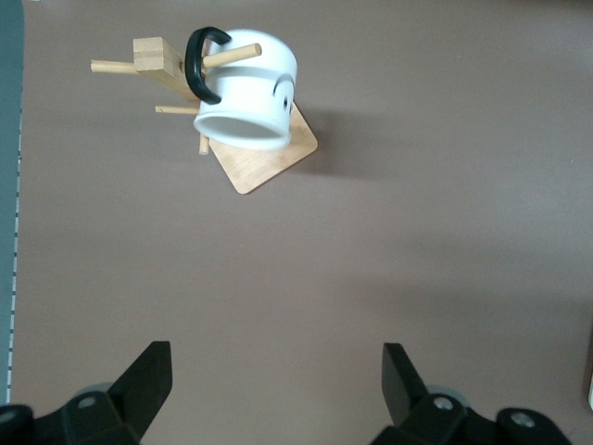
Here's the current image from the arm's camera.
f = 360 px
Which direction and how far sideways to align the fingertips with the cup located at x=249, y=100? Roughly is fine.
It comes to 3cm left.
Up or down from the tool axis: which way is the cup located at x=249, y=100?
Go up.
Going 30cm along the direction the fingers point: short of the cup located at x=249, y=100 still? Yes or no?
No.
